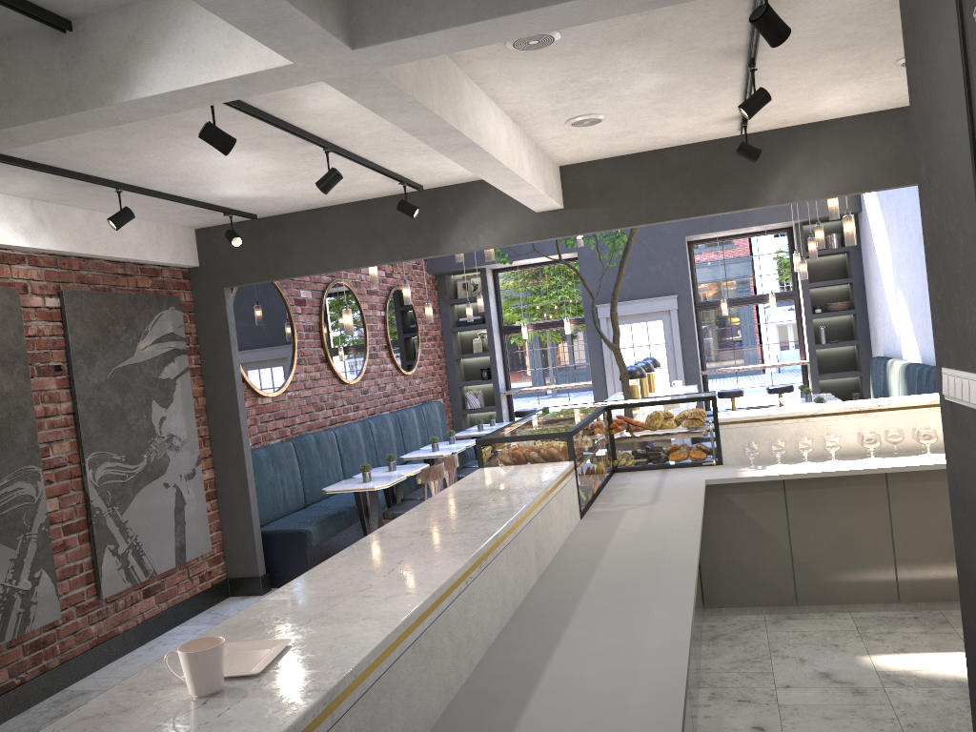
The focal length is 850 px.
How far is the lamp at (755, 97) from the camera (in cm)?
406.3
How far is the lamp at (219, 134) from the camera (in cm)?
361.0
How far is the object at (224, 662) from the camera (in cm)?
175.9
